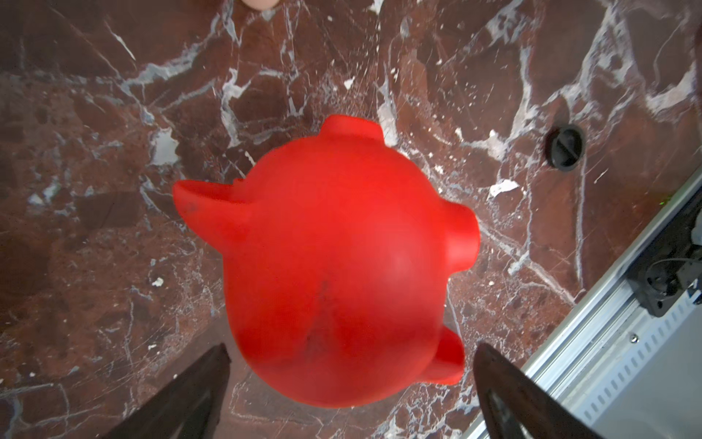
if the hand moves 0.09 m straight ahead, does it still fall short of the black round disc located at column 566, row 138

yep

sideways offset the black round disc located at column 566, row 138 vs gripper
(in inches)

Looks like 7.1 in right.

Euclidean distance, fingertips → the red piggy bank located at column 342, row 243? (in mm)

My estimate: 47 mm.

